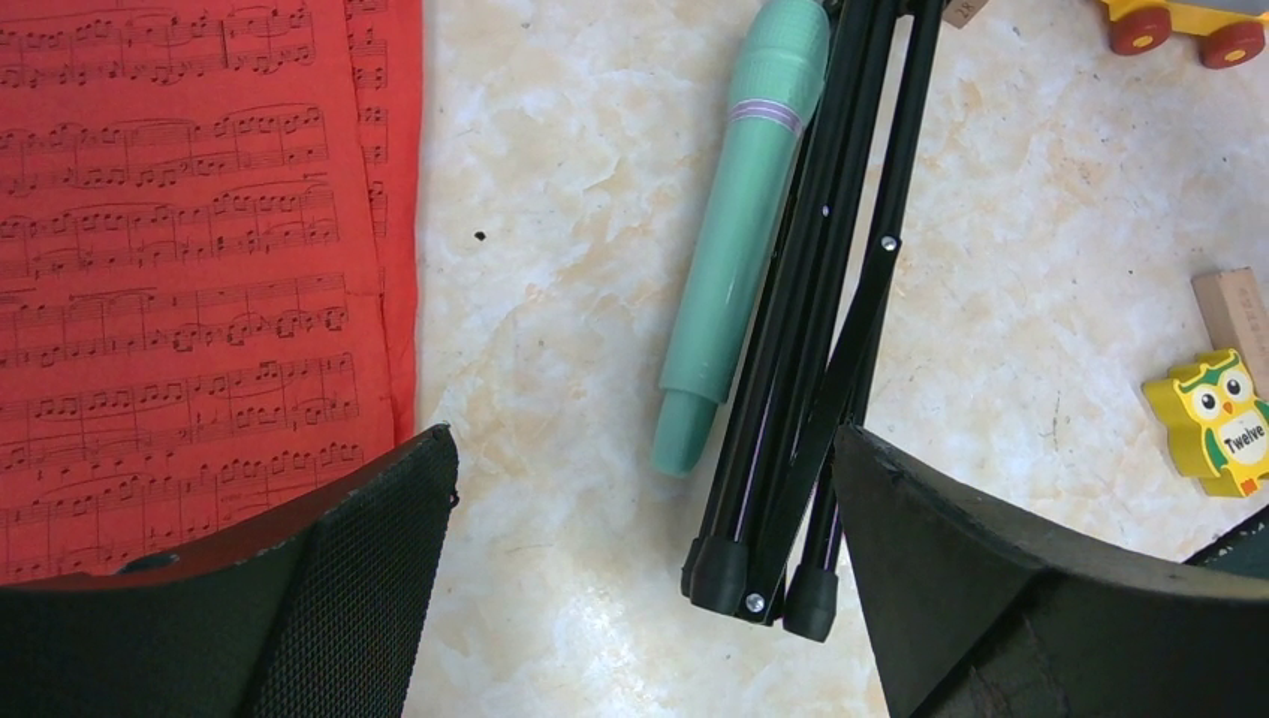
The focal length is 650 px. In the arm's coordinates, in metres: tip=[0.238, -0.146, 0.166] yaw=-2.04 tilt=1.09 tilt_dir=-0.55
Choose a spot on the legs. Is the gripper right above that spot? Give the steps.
Legs: at (817, 343)
Where the gripper would land: (592, 472)
Offset right in the image ≈ 0.082 m
Offset up in the image ≈ 0.047 m
Image right, in the arm's axes = (cos(yaw), sin(yaw)) = (cos(-2.04), sin(-2.04)) = (-0.452, -0.892)
Image up, in the arm's axes = (-sin(yaw), cos(yaw)) = (0.892, -0.452)
Move = offset right × image right + offset up × image up = 0.082 × (-0.452, -0.892) + 0.047 × (0.892, -0.452) = (0.005, -0.094) m
Goal = tip + move = (0.238, -0.146) + (0.005, -0.094) = (0.243, -0.240) m
Length of the move = √(0.005² + (-0.094)²) = 0.094 m
Lined up (within 0.02 m)? 0.094 ≥ 0.02, so no
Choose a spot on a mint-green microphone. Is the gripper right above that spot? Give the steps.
Mint-green microphone: at (741, 238)
Where the gripper would land: (592, 472)
Offset right in the image ≈ 0.062 m
Offset up in the image ≈ 0.102 m
Image right, in the arm's axes = (cos(yaw), sin(yaw)) = (cos(-2.04), sin(-2.04)) = (-0.452, -0.892)
Image up, in the arm's axes = (-sin(yaw), cos(yaw)) = (0.892, -0.452)
Move = offset right × image right + offset up × image up = 0.062 × (-0.452, -0.892) + 0.102 × (0.892, -0.452) = (0.063, -0.101) m
Goal = tip + move = (0.238, -0.146) + (0.063, -0.101) = (0.301, -0.247) m
Length of the move = √(0.063² + (-0.101)²) = 0.119 m
Lined up (within 0.02 m)? 0.119 ≥ 0.02, so no
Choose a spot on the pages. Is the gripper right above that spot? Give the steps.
Pages: at (180, 269)
Where the gripper would land: (592, 472)
Offset right in the image ≈ -0.180 m
Offset up in the image ≈ 0.084 m
Image right, in the arm's axes = (cos(yaw), sin(yaw)) = (cos(-2.04), sin(-2.04)) = (-0.452, -0.892)
Image up, in the arm's axes = (-sin(yaw), cos(yaw)) = (0.892, -0.452)
Move = offset right × image right + offset up × image up = -0.180 × (-0.452, -0.892) + 0.084 × (0.892, -0.452) = (0.156, 0.123) m
Goal = tip + move = (0.238, -0.146) + (0.156, 0.123) = (0.394, -0.023) m
Length of the move = √(0.156² + 0.123²) = 0.199 m
Lined up (within 0.02 m)? 0.199 ≥ 0.02, so no
